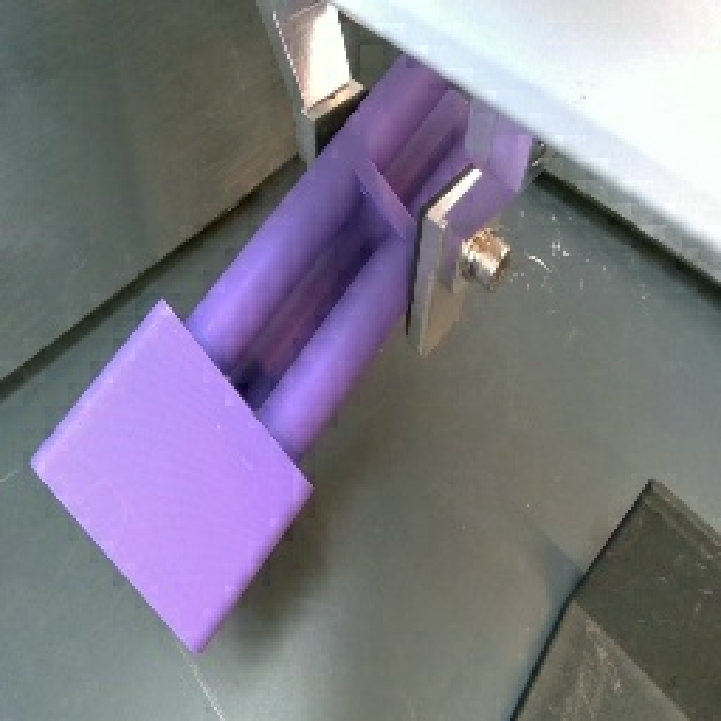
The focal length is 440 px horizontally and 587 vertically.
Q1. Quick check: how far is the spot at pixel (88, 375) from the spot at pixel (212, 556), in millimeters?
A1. 121mm.

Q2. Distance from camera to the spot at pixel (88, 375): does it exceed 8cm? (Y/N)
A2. Y.

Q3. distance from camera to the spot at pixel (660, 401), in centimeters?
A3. 19.6cm.

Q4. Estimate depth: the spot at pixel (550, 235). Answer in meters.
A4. 0.239m.

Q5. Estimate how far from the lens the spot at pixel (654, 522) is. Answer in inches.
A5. 5.4in.

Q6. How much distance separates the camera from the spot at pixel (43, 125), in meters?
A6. 0.186m.

